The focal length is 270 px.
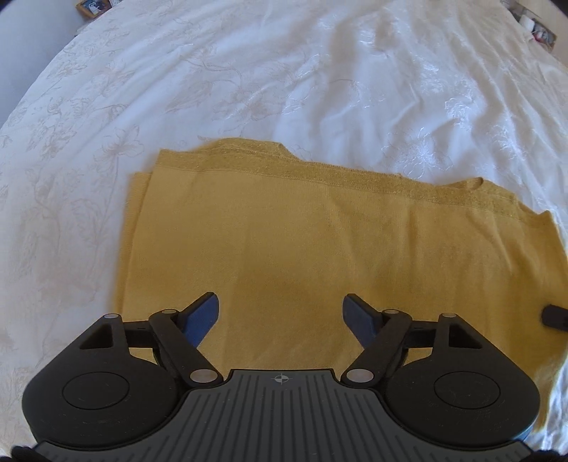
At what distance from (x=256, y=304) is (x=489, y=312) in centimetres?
19.0

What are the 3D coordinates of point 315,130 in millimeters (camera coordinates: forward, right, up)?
(240, 34, 103)

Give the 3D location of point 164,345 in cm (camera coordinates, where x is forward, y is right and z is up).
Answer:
(7.2, -3.6, -3.4)

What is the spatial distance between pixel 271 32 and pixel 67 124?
0.355m

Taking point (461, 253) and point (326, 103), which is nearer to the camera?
point (461, 253)

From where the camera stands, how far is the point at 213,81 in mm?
276

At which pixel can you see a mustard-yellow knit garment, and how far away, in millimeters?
(319, 249), 192 millimeters

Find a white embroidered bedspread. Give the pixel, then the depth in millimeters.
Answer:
(248, 70), 282 millimeters

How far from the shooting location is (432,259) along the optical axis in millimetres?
183

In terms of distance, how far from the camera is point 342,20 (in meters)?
0.356

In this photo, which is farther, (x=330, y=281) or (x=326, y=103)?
(x=326, y=103)

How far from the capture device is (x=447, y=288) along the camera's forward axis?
17.3cm

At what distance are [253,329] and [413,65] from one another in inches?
14.91

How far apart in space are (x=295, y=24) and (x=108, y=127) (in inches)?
13.57

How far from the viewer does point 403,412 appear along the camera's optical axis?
0.154 feet

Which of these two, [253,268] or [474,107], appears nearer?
[253,268]

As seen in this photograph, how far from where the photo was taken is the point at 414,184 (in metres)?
0.212

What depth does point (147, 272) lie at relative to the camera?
0.193 metres

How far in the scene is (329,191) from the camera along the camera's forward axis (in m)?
0.211
